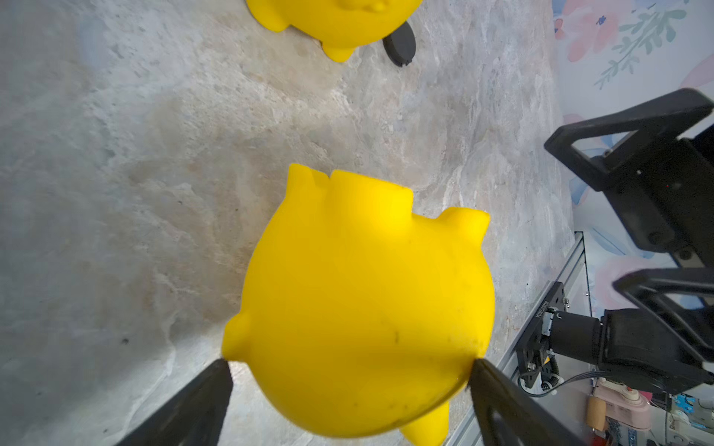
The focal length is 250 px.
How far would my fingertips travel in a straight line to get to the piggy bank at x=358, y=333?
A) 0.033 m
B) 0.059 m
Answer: A
